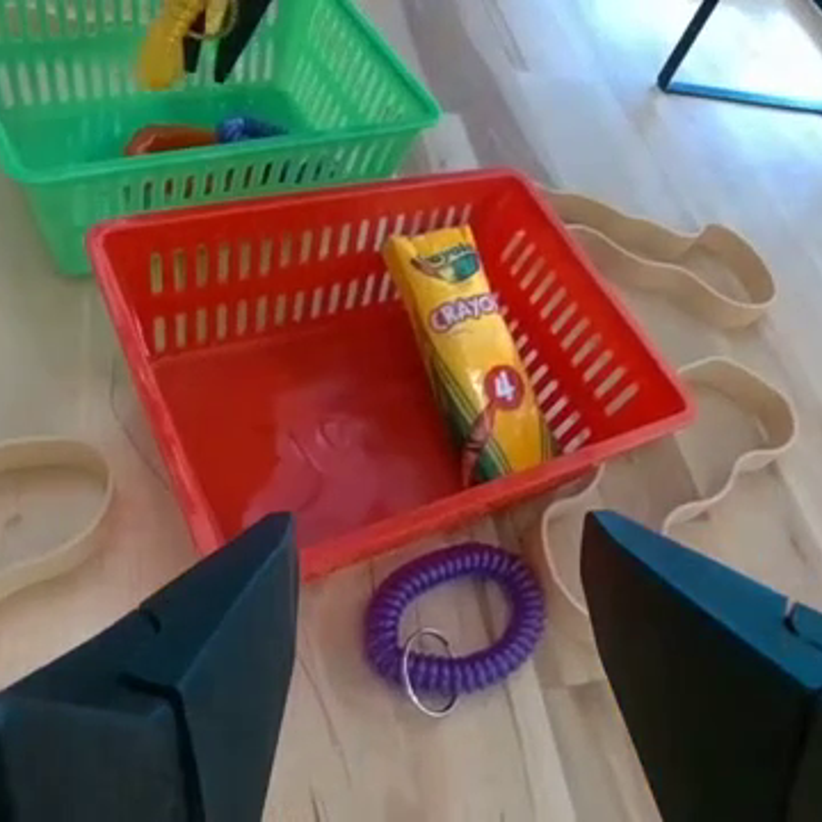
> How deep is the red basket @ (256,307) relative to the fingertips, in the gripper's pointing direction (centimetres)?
around 15.3 cm
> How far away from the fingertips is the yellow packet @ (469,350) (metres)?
around 0.139 m
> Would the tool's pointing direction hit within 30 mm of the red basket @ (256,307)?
no
